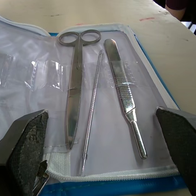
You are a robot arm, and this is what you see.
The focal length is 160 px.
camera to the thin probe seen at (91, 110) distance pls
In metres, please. 0.106
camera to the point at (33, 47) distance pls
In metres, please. 0.148
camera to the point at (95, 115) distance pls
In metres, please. 0.103
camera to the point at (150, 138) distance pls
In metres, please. 0.093
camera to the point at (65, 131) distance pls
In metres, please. 0.095
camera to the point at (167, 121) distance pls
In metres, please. 0.087
